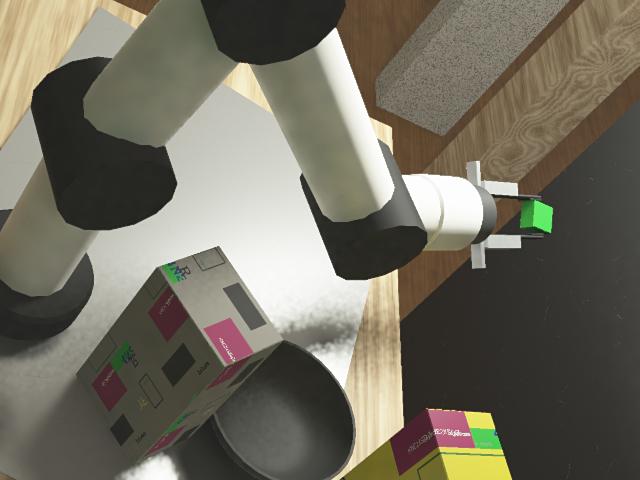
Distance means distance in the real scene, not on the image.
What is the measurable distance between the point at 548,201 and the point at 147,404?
765mm

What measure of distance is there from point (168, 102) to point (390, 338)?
19.46 inches

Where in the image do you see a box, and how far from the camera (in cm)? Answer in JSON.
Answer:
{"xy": [177, 353], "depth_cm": 86.5}

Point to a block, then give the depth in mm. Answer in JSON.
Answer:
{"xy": [536, 217], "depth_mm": 1211}

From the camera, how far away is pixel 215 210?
3.845 ft

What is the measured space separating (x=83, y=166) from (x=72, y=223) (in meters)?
0.063

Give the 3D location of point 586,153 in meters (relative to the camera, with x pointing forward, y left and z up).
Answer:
(1.463, -0.347, 0.113)

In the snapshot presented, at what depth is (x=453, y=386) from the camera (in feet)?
5.081

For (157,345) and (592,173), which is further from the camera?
(592,173)

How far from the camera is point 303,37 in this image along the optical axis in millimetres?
750

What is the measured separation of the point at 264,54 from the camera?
75.2 centimetres

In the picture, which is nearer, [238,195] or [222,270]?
[222,270]

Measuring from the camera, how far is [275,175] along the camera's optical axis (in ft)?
4.113

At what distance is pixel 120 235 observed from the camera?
1084 millimetres

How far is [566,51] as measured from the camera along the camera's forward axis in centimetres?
254.4

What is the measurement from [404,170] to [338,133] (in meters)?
2.149

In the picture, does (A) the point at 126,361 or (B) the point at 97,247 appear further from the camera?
(B) the point at 97,247

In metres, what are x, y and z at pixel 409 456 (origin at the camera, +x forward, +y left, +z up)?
(0.909, -0.072, -0.175)

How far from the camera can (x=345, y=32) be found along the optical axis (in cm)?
324.4
